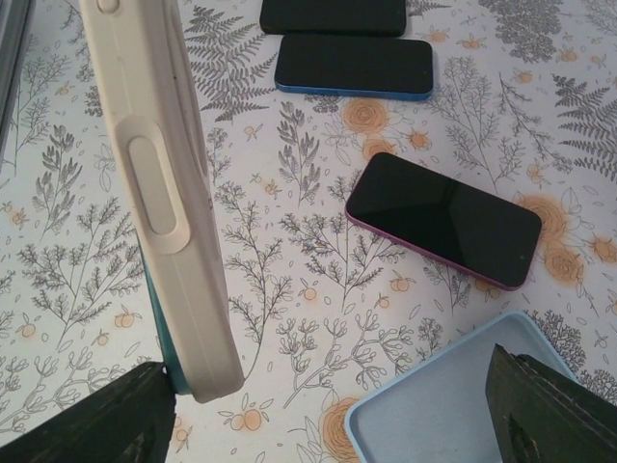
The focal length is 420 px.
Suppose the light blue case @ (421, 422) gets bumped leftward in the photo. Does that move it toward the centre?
yes

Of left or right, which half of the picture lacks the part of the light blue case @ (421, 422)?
left

